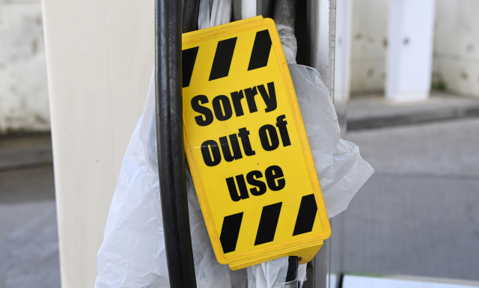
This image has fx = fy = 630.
> Sanity check: how long is the yellow warning tag really? A rough figure will do.
My estimate is 24 cm.
> Wider than 30 cm? I mean the yellow warning tag.
nope
> How far from the camera would you say the yellow warning tag is? A rough figure will do.
Close to 65 cm.
